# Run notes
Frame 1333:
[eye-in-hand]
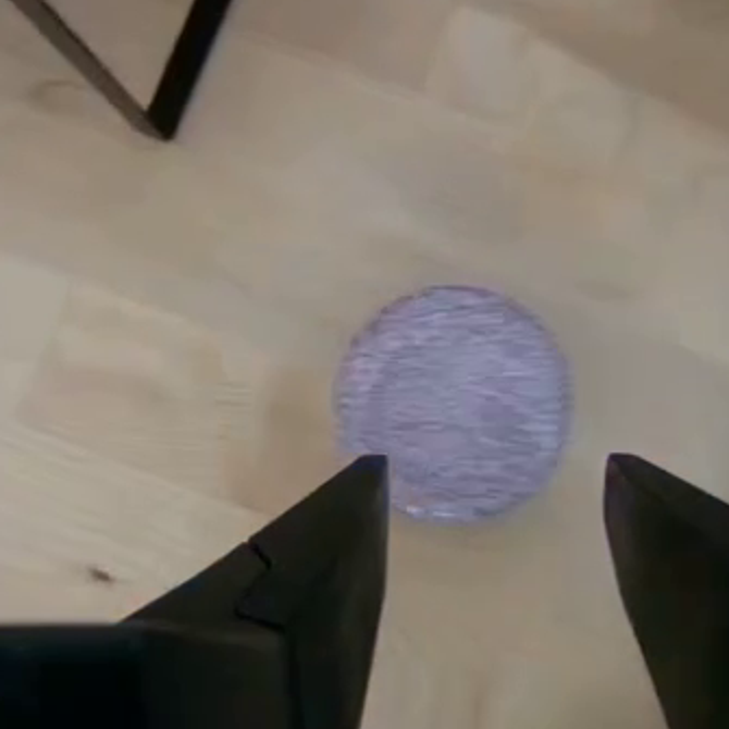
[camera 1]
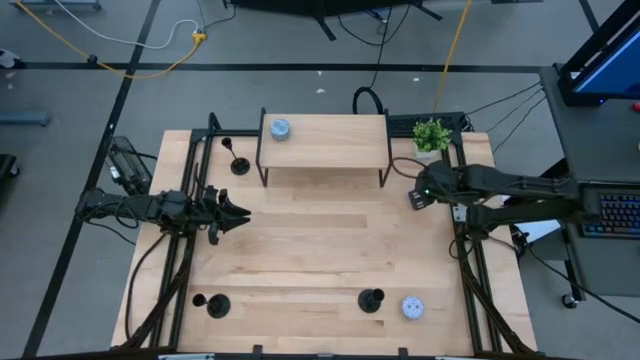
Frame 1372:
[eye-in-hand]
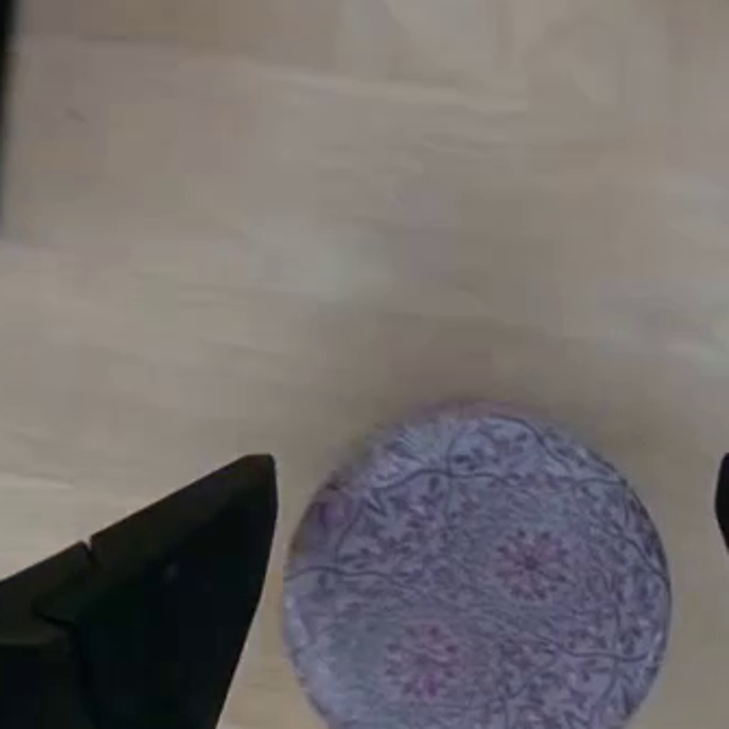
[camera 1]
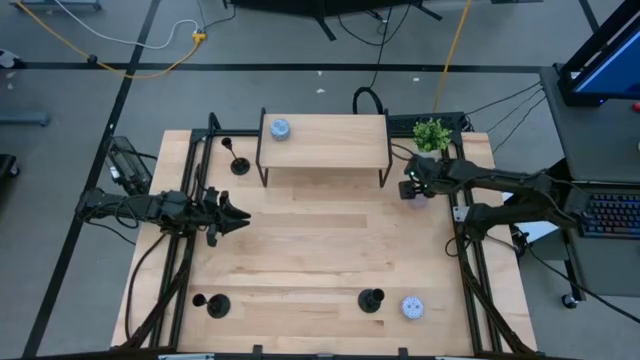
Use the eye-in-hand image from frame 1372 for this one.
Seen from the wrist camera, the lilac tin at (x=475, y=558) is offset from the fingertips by 0.2 cm left.
